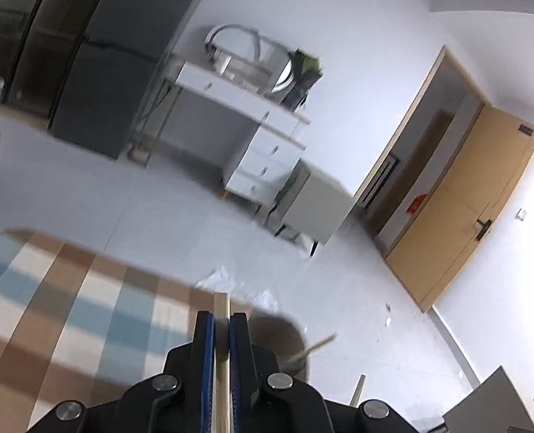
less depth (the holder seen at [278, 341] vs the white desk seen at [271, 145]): The holder.
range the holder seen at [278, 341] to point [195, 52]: 6.9 feet.
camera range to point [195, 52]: 6.3 feet.
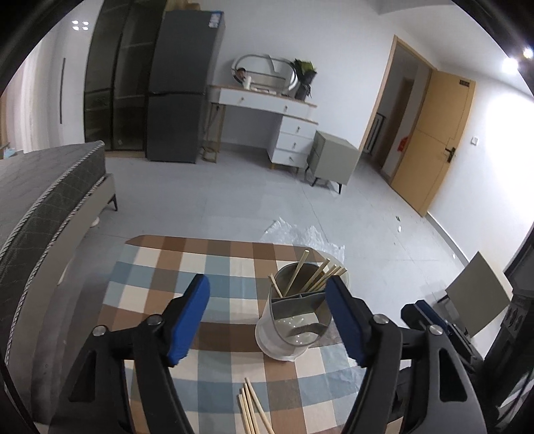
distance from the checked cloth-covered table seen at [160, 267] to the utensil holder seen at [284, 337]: 1.1 feet.
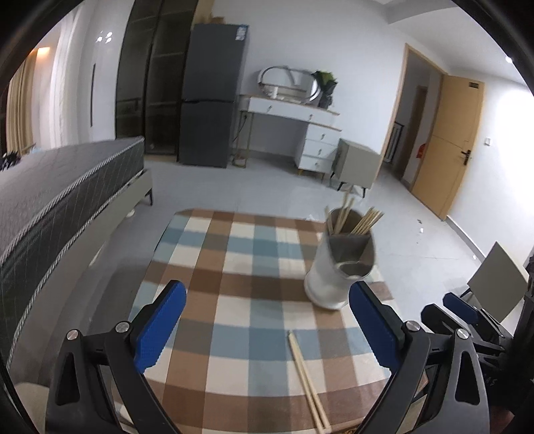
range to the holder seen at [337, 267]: 1.0 feet.
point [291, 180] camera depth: 6.3 feet.
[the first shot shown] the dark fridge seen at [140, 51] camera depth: 4.6 feet.
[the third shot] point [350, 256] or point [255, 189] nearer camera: Point [350, 256].
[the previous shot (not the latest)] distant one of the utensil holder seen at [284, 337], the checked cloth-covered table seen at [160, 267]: The checked cloth-covered table.
